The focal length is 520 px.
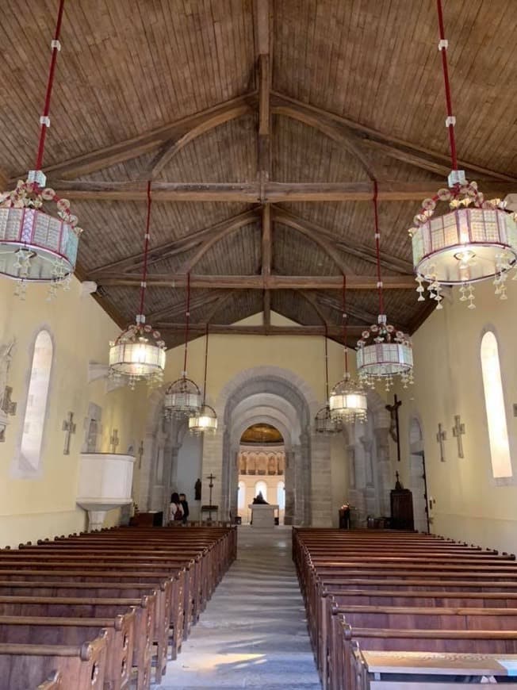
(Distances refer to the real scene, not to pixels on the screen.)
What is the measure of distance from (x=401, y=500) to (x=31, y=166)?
1218 cm

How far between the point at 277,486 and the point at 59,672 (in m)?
31.5

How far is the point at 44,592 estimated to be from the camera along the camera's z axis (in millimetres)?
4562

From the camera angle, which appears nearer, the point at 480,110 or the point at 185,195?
the point at 480,110

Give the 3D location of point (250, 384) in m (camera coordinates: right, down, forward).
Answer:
(-0.30, 1.41, 18.75)

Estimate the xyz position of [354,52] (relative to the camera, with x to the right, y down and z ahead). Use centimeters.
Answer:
(136, -414, 738)

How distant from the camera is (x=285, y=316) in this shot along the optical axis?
1772cm

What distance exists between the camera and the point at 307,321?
1748 cm

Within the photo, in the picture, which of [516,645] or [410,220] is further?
[410,220]

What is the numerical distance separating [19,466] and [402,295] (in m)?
9.65

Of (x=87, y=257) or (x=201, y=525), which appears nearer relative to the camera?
(x=87, y=257)

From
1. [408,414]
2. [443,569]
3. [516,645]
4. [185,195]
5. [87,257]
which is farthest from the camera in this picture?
[408,414]

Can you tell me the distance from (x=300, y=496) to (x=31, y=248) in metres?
17.4

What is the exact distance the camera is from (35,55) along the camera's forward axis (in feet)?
21.4

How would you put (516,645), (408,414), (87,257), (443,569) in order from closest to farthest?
(516,645) < (443,569) < (87,257) < (408,414)

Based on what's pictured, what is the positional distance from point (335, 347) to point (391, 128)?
9.98 meters

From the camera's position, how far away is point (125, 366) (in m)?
8.94

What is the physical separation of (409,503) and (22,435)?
1003 centimetres

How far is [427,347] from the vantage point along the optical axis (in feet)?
43.0

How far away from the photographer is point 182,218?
11.5 metres

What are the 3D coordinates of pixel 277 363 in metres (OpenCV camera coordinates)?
(0.63, 0.63, 17.52)

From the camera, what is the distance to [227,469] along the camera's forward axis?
19156 millimetres

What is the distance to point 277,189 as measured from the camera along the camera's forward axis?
8.74 metres
